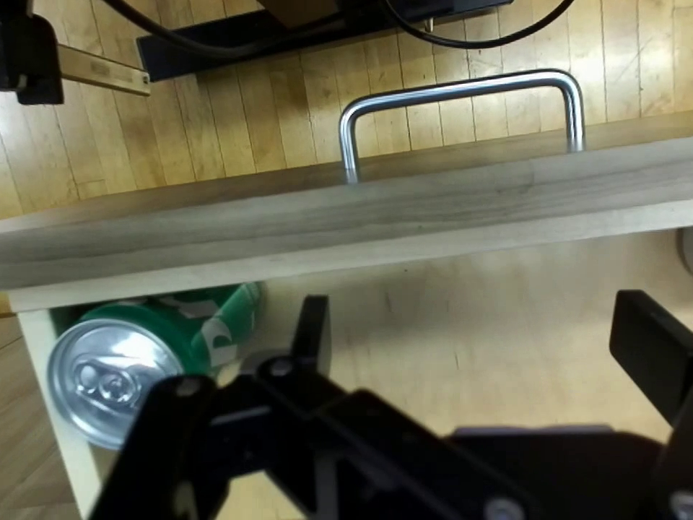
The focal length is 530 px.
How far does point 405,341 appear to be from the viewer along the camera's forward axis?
0.974 feet

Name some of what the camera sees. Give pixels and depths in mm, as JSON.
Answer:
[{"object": "drawer", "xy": [367, 224], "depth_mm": 174}, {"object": "green can", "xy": [177, 336], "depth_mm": 200}]

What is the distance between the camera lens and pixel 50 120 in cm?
99.9

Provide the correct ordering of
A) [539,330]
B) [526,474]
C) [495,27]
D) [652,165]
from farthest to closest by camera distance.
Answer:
[495,27]
[539,330]
[652,165]
[526,474]

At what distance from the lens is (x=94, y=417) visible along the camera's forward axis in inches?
8.03

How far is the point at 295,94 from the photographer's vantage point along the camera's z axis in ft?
3.10

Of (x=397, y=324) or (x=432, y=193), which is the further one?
(x=397, y=324)

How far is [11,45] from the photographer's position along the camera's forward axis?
25.0 cm

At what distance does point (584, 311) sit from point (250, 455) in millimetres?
229

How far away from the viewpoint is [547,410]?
0.30 meters

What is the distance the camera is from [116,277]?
0.669ft

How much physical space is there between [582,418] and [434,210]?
0.20 metres

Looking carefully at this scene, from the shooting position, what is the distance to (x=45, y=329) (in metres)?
0.21

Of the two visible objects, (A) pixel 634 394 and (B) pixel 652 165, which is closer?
(B) pixel 652 165

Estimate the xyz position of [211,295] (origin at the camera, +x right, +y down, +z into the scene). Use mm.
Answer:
(-60, 16, 238)

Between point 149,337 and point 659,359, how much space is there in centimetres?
16.4

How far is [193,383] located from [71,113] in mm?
1043

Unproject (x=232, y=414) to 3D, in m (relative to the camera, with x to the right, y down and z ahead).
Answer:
(-0.023, 0.030, 0.106)
